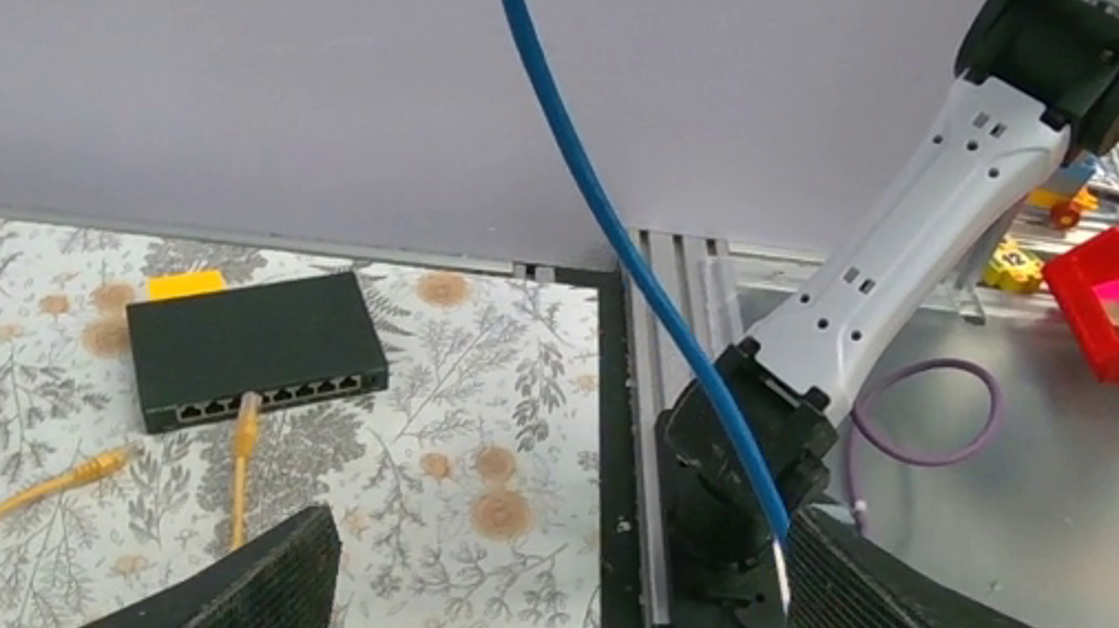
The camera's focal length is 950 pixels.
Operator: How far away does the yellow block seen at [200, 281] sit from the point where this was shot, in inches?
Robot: Approximately 26.8 in
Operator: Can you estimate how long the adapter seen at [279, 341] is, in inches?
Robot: Approximately 6.2 in
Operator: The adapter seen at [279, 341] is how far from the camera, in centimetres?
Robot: Approximately 65.0 cm
